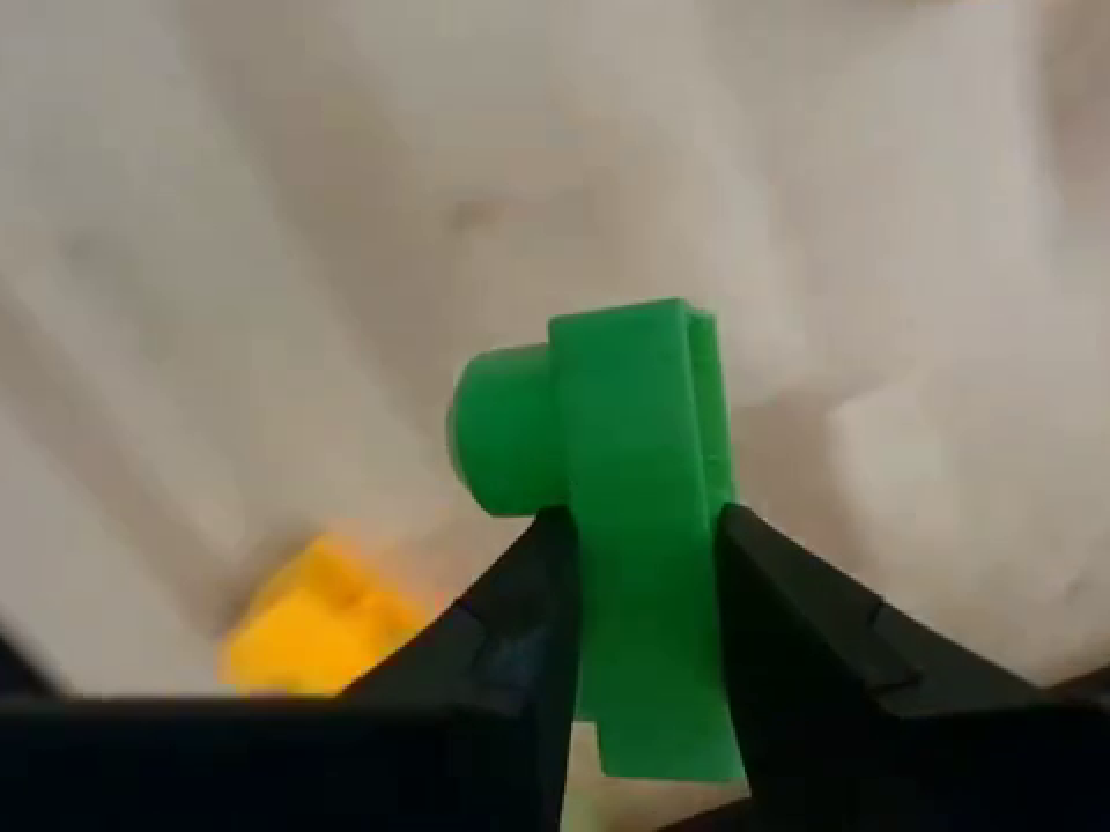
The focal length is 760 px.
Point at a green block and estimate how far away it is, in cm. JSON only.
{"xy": [590, 414], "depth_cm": 9.5}
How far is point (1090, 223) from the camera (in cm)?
25.9
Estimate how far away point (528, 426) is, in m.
0.10
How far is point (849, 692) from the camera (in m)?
0.06
